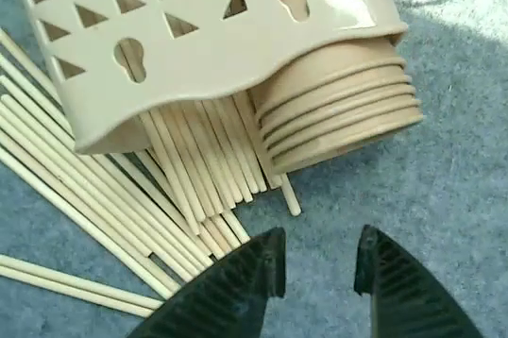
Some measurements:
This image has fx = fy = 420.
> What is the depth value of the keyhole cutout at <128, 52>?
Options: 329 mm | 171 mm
171 mm
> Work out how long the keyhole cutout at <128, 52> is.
16 mm
